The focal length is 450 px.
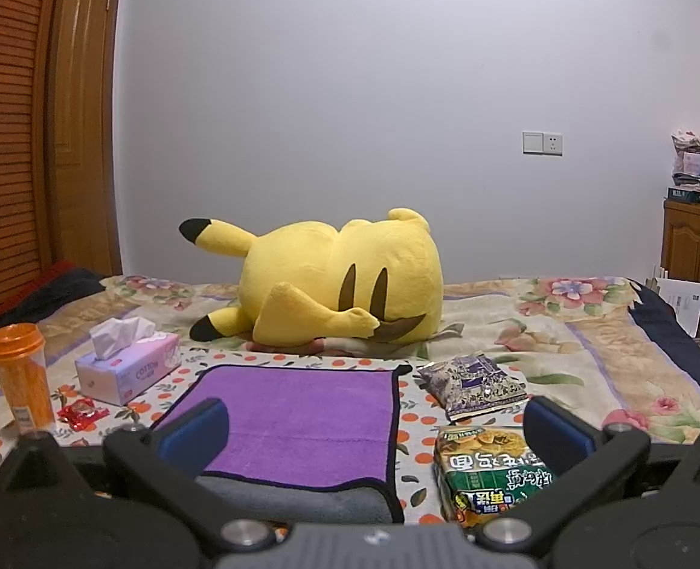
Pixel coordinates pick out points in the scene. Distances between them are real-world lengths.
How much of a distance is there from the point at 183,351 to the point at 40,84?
2.777 ft

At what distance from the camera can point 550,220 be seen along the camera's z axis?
1722mm

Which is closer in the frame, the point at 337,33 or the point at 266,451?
the point at 266,451

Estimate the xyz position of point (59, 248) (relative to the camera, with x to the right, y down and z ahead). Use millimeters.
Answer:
(-787, -102, 1022)

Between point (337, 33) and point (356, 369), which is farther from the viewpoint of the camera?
point (337, 33)

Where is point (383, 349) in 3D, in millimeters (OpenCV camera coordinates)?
(60, 118, 810)

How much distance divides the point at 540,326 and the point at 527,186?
1040 millimetres

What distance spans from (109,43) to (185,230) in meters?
1.68

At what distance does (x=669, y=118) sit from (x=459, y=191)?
1048 millimetres

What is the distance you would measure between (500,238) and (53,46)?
1752mm

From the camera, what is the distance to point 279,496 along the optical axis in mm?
367

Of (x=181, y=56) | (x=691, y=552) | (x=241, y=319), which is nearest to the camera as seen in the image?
(x=691, y=552)

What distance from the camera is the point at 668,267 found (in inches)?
62.08

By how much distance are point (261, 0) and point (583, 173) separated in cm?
160.4

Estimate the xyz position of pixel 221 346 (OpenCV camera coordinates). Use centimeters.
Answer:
(-24.7, 11.7, 82.8)

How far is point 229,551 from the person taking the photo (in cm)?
5.2

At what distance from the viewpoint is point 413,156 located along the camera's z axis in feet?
5.80

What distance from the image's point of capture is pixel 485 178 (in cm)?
173.4

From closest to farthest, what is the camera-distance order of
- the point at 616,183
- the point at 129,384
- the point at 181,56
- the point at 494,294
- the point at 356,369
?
the point at 129,384
the point at 356,369
the point at 494,294
the point at 616,183
the point at 181,56

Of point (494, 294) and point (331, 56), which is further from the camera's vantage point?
point (331, 56)

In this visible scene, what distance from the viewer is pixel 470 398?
537 mm

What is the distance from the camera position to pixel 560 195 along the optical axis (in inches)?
66.59

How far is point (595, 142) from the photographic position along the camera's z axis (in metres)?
1.61
